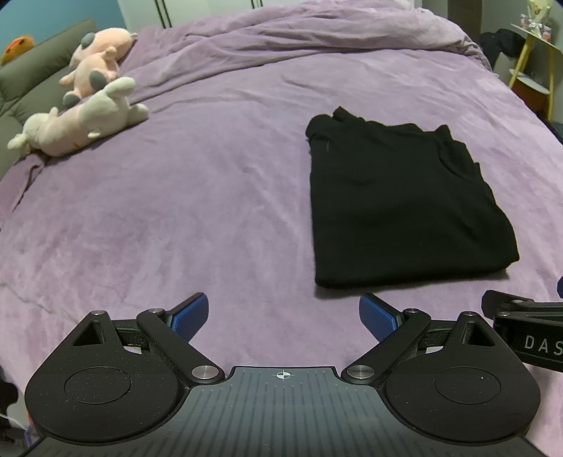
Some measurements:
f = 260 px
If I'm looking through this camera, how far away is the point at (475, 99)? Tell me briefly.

413 mm or so.

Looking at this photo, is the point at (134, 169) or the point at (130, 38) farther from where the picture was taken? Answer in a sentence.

I think the point at (130, 38).

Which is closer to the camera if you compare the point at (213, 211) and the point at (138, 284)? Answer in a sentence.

The point at (138, 284) is in front.

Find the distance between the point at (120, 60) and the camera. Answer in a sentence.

I'd say 827 mm.

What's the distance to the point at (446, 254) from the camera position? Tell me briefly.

213 mm or so.

